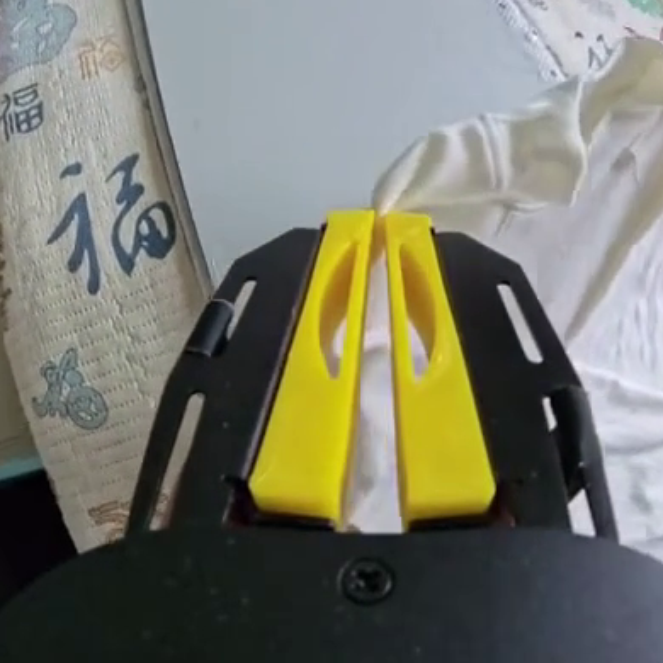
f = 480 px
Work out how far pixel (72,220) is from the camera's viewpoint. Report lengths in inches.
14 in.
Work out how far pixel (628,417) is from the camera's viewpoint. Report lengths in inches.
16 in.
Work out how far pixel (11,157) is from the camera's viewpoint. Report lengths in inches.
14 in.
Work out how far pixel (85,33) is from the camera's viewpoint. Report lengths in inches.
15 in.
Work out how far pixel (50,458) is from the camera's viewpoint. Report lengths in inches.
14 in.
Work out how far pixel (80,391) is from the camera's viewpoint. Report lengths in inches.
14 in.
